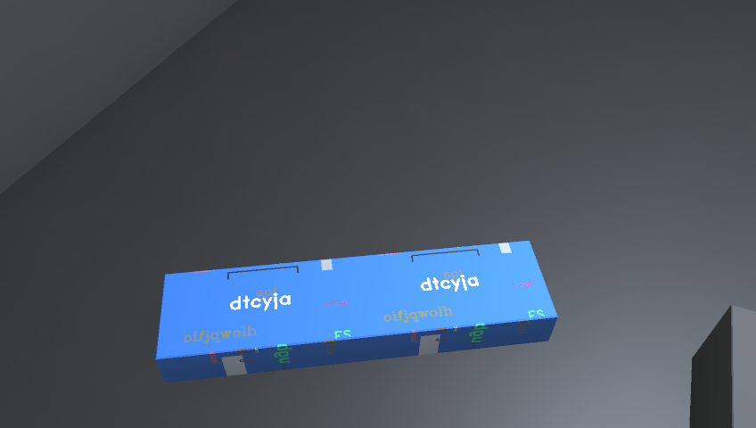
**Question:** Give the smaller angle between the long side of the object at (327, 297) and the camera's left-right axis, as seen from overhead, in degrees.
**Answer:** about 8°

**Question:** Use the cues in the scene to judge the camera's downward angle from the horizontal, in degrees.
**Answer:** about 48°

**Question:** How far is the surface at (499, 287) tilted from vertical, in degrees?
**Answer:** about 90°

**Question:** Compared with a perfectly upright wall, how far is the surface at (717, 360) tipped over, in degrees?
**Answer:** about 0°

